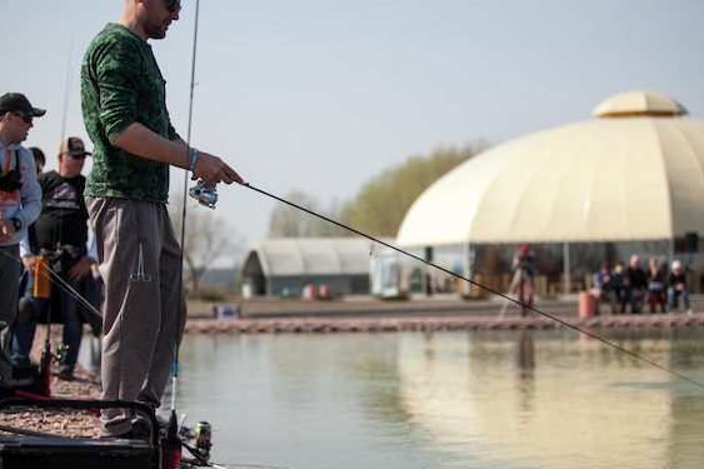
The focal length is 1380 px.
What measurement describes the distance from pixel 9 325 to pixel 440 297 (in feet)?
182

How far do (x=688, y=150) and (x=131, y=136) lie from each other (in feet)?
198

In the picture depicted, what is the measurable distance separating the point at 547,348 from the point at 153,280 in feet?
40.7

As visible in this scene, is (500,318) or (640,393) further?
(500,318)

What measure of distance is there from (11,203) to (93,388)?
291 centimetres

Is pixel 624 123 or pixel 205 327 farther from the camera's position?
pixel 624 123

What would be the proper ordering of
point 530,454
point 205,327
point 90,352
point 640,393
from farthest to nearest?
point 205,327 > point 90,352 > point 640,393 > point 530,454

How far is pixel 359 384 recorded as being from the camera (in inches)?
480

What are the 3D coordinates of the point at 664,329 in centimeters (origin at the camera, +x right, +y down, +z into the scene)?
(541, 164, 2382)

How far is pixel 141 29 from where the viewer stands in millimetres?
5910

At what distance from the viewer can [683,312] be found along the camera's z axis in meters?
37.7

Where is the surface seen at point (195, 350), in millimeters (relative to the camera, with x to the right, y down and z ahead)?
(-2118, 1576, 18688)

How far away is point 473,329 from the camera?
2462cm

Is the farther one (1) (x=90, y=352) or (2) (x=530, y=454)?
(1) (x=90, y=352)

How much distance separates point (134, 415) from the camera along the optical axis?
5.74m

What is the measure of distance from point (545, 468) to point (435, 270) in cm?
5794

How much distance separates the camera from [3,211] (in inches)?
314

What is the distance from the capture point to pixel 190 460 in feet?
22.2

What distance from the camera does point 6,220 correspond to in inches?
309

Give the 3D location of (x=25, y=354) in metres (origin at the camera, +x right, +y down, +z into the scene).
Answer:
(-2.42, 0.89, 10.22)

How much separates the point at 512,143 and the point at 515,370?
59552mm

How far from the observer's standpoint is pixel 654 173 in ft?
203

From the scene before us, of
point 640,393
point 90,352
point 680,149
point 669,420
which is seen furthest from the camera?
point 680,149
